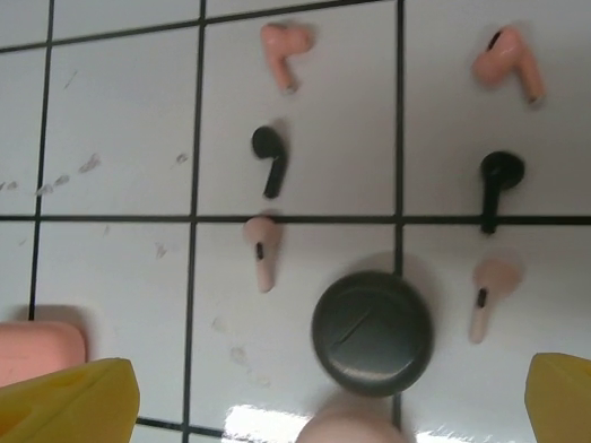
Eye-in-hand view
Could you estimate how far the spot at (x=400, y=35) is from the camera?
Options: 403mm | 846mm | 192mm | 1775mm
192mm
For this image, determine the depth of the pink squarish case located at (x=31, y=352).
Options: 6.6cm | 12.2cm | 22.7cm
22.7cm
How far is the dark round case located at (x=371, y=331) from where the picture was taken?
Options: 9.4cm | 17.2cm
17.2cm
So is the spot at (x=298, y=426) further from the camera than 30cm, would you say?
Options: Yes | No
No
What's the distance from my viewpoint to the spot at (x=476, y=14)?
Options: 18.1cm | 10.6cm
18.1cm
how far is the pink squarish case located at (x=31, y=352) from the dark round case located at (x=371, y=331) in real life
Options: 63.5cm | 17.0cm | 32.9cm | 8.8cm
17.0cm
